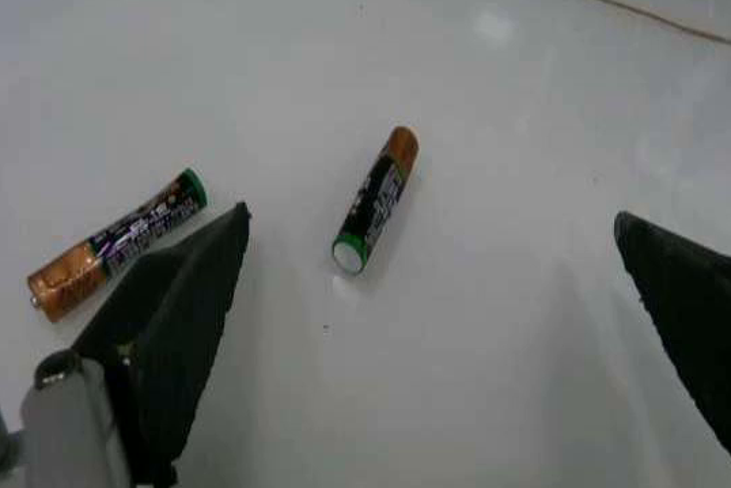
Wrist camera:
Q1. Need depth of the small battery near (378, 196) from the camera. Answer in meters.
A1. about 0.116 meters

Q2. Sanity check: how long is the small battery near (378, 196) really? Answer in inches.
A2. about 1.6 inches

